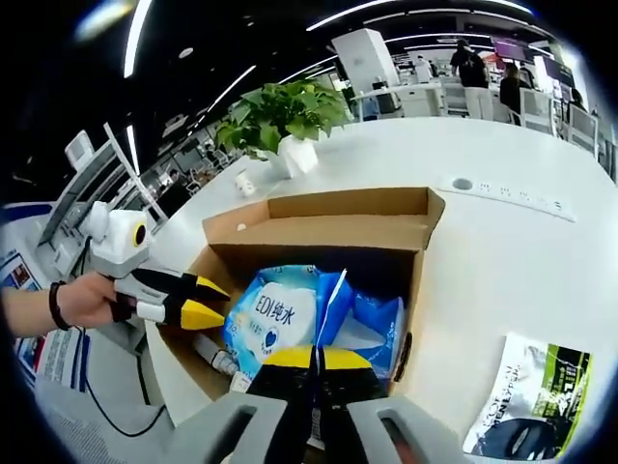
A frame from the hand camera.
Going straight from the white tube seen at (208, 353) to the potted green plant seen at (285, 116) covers 526 millimetres.
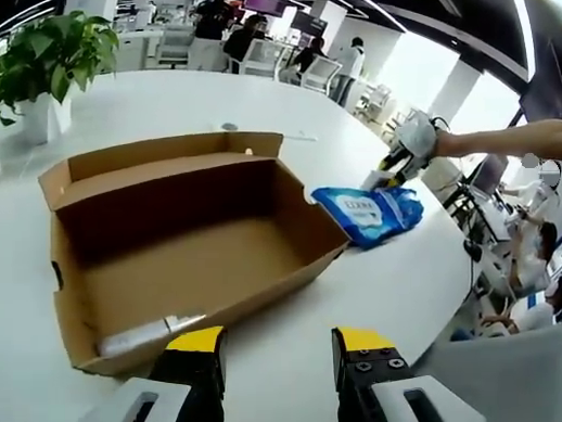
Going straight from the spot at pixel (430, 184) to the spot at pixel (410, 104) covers 3056 millimetres.
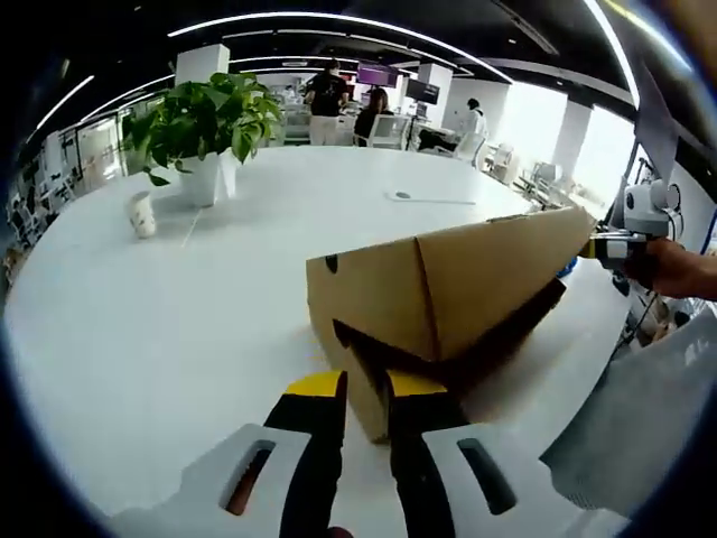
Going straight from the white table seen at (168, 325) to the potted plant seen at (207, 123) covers 354 millimetres.
